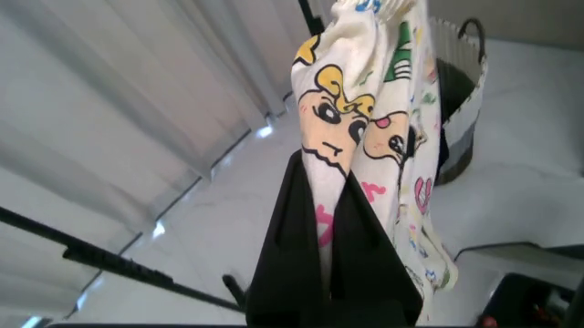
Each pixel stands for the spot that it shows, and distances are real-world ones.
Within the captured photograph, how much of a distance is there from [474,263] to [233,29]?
1.250 m

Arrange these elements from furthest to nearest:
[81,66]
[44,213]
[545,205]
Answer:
[44,213]
[81,66]
[545,205]

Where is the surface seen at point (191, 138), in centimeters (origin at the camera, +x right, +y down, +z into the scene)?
(-51.3, -13.4, 153.0)

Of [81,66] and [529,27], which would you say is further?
[529,27]

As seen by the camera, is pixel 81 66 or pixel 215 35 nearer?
pixel 81 66

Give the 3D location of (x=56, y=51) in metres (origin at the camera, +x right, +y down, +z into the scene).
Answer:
(-0.815, -0.395, 1.017)

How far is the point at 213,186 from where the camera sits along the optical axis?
158.2cm

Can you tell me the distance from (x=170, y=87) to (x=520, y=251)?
4.570 ft

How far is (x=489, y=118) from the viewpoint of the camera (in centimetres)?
119.6

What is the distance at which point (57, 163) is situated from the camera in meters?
1.185

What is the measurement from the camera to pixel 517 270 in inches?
26.67

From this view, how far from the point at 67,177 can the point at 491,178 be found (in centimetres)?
167.1

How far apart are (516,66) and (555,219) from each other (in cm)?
72.9

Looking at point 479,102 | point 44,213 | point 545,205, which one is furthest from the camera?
point 44,213

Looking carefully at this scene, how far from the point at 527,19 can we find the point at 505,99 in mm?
381

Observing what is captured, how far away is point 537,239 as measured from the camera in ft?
2.999

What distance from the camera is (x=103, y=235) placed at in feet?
4.751

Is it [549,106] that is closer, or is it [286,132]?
[549,106]

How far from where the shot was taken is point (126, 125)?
1.285 m

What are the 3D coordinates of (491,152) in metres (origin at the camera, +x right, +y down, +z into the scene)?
(0.762, -0.046, 1.113)

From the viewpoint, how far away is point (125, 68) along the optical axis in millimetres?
1190

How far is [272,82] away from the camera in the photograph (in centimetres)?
156.6

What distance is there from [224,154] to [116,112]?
1.900 feet
